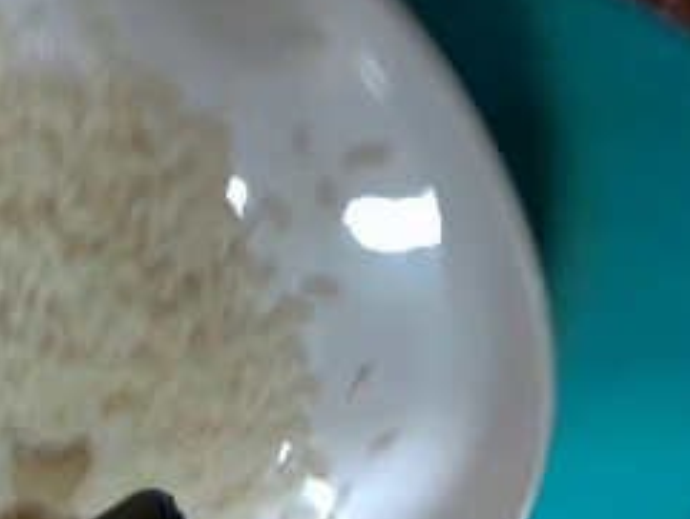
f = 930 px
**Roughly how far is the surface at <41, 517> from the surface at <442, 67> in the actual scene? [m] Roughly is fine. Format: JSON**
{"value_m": 0.11}

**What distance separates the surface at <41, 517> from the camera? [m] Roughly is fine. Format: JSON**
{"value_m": 0.18}

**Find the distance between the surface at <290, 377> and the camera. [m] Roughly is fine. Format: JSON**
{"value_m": 0.16}

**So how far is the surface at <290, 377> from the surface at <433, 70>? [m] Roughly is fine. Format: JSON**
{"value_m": 0.06}

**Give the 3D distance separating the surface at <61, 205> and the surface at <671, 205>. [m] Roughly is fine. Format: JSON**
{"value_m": 0.09}

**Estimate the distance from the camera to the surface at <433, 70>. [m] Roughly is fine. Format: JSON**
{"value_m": 0.12}

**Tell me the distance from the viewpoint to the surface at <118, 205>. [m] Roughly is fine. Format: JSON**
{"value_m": 0.14}

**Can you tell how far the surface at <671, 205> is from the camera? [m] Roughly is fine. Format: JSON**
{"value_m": 0.13}

